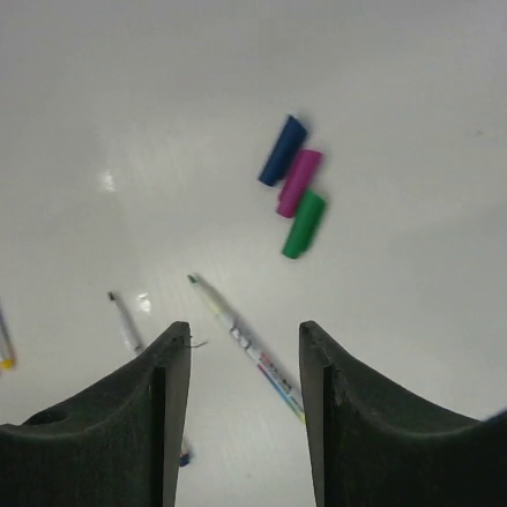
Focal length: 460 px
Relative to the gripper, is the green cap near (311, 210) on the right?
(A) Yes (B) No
A
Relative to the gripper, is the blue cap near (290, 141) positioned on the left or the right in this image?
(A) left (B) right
B
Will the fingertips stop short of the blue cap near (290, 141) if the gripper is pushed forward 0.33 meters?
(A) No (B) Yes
A
